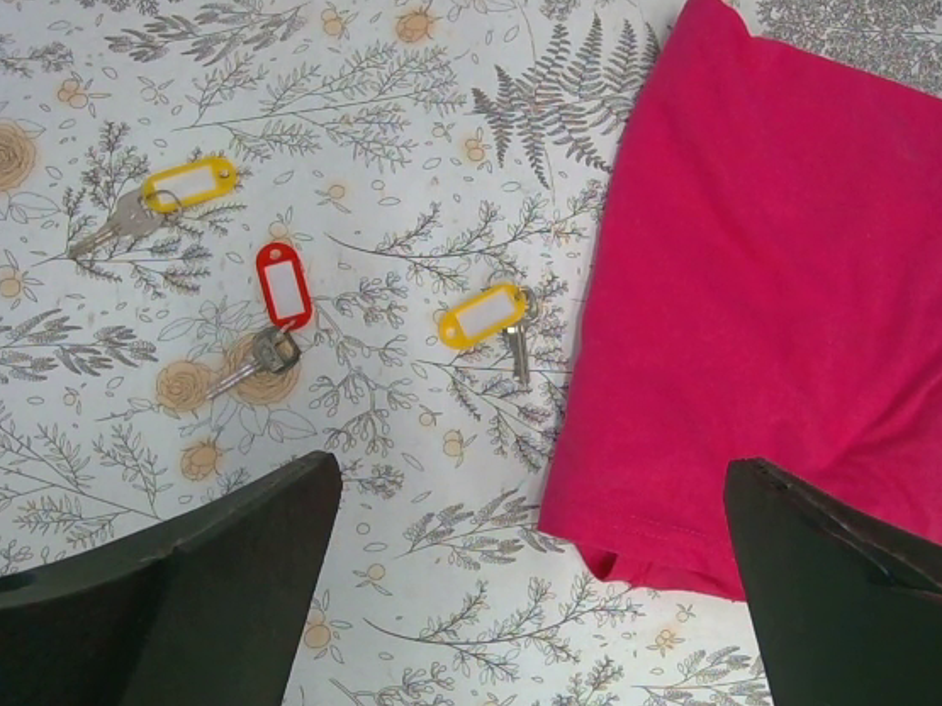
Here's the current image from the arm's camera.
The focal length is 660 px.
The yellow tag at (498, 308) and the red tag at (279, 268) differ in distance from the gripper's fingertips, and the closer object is the yellow tag.
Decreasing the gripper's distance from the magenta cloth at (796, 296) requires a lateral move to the right.
